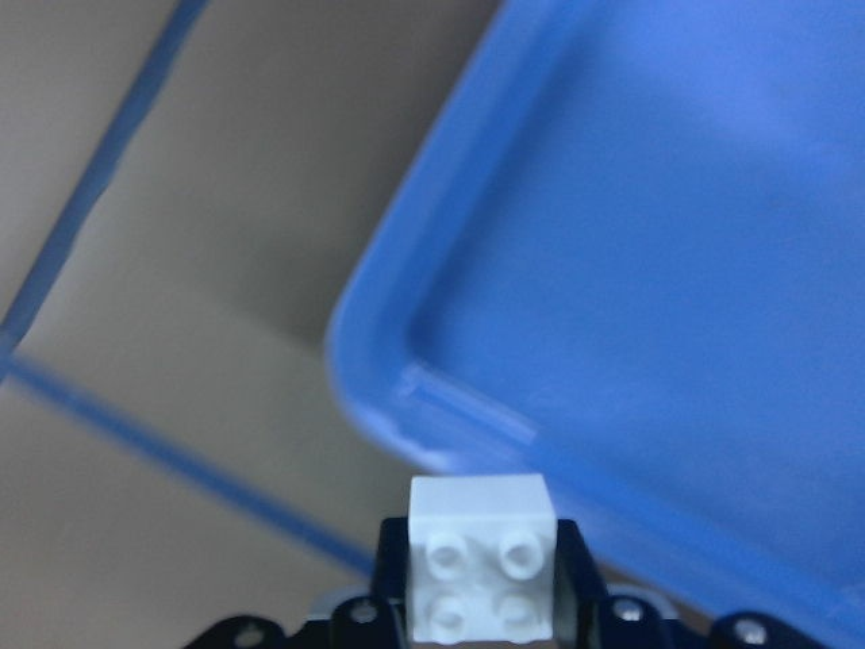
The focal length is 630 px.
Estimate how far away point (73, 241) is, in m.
0.237
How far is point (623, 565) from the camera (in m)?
0.220
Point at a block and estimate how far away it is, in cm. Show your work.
Position in the image: (481, 533)
Endpoints: (411, 559), (553, 559)
Apparent size = 553 - 411 = 142 px
Physical size ≈ 3.1 cm
Depth = focal length × physical size / apparent size = 630 × 3.1 / 142 = 13.8 cm
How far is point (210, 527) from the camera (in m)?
0.249
